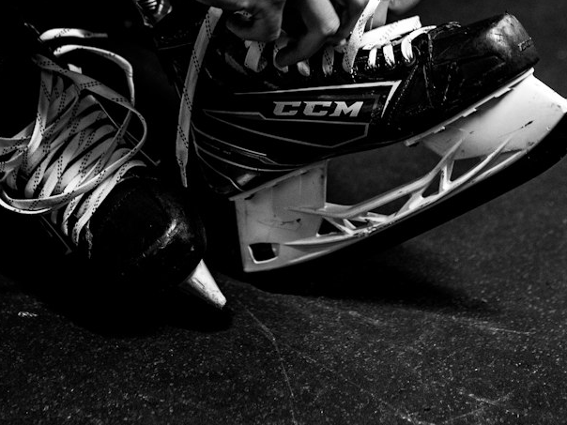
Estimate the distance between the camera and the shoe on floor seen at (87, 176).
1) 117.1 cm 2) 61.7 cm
1)

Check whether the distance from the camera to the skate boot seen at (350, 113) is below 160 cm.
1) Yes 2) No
1)

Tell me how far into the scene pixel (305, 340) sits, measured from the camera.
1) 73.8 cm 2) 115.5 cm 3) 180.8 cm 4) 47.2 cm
2)

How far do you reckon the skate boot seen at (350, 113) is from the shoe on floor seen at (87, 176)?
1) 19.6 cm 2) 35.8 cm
1)

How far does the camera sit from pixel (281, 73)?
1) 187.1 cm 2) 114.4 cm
2)

